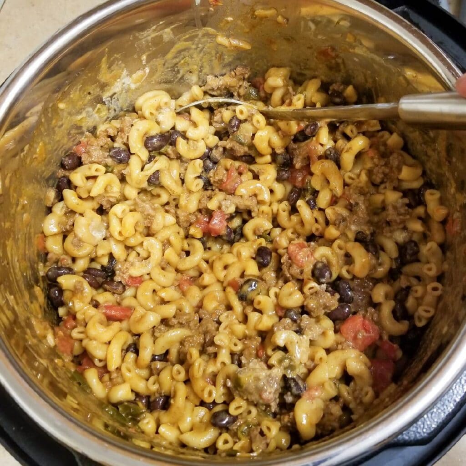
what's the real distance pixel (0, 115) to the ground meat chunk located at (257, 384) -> ~6.9 in.
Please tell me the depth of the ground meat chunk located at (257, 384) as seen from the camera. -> ~13.9 in.
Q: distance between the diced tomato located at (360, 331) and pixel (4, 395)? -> ~6.8 in.
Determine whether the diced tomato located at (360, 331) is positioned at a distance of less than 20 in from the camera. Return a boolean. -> True
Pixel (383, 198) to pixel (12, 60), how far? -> ~10.2 in.
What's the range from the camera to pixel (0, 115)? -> ~14.1 in.
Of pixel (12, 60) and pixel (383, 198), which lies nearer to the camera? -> Pixel (383, 198).
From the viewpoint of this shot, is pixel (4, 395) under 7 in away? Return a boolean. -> False
